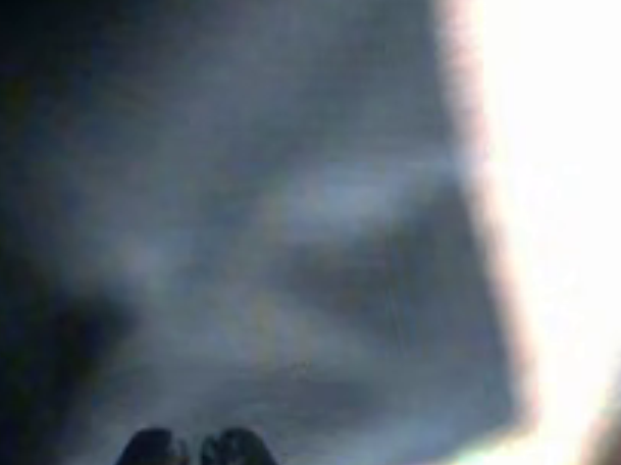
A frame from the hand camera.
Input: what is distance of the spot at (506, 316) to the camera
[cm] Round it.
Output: about 29 centimetres
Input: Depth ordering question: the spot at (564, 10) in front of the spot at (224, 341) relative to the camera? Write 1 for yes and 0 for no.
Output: 0
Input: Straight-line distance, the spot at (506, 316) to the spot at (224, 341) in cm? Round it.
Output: about 13 centimetres
